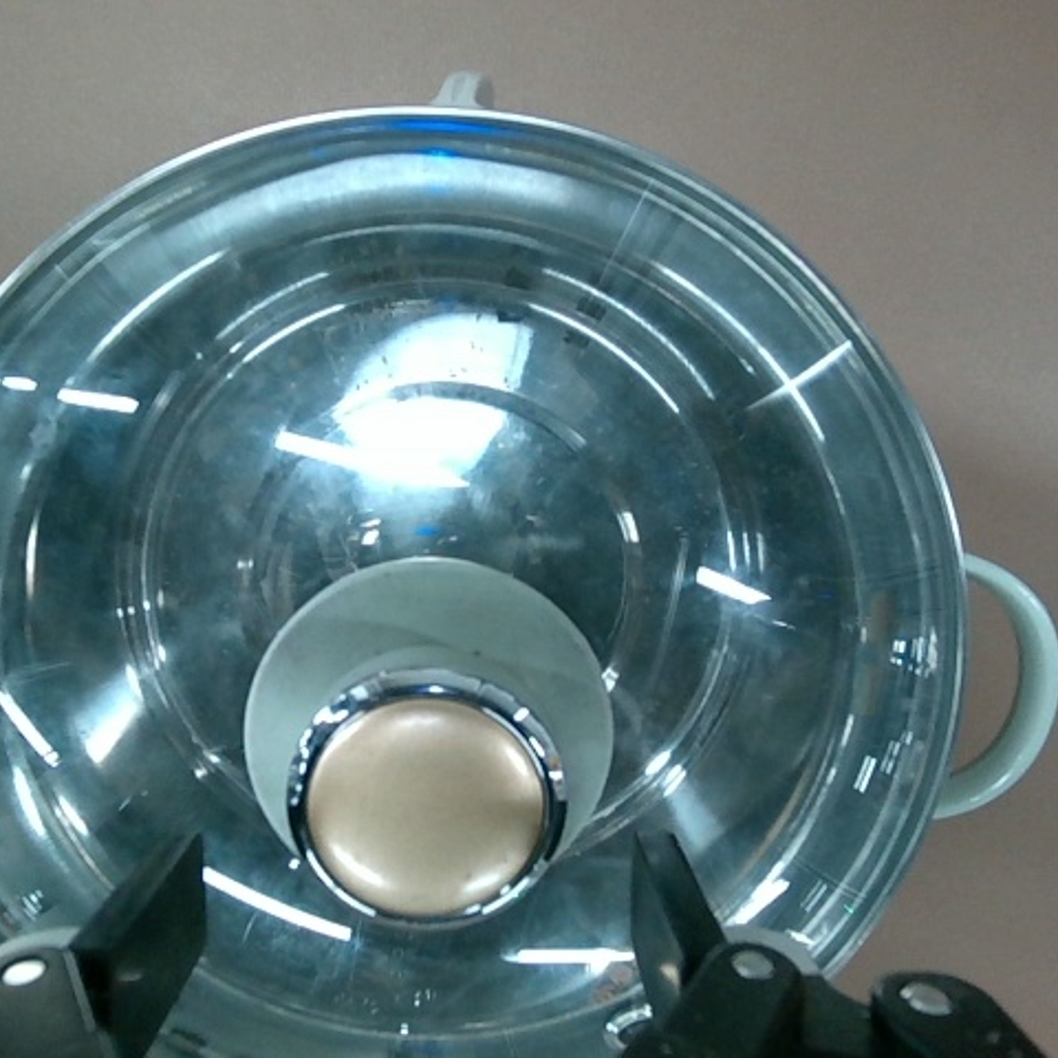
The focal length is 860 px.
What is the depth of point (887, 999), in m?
0.100
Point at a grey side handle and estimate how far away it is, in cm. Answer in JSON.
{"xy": [1041, 679], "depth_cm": 21.3}
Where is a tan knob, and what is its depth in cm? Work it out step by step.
Location: (426, 805)
Opposite edges: (325, 874), (526, 739)
Size in pixels = √((526 - 325)² + (874 - 739)²) = 242 px
Real size ≈ 3.9 cm
Depth = focal length · real size / size in pixels = 860 · 3.9 / 242 = 13.9 cm
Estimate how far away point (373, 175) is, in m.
0.183
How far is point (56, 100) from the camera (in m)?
0.295
